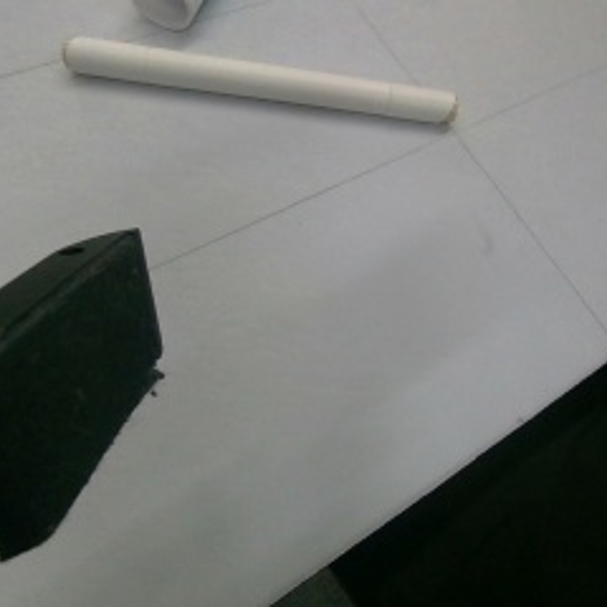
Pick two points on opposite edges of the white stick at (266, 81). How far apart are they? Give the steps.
True size ≈ 14.6 cm
Edge pixels: (63, 53), (456, 109)
Apparent size = √((456 - 63)² + (109 - 53)²) = 397 px
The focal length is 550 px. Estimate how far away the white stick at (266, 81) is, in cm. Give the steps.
Depth = focal length × true size / apparent size = 550 × 14.6 / 397 = 20.2 cm
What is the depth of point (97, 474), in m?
0.15
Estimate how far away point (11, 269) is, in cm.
16.9
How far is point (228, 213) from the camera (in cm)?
19.1
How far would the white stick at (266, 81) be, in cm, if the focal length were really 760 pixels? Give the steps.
Depth = focal length × true size / apparent size = 760 × 14.6 / 397 = 27.9 cm
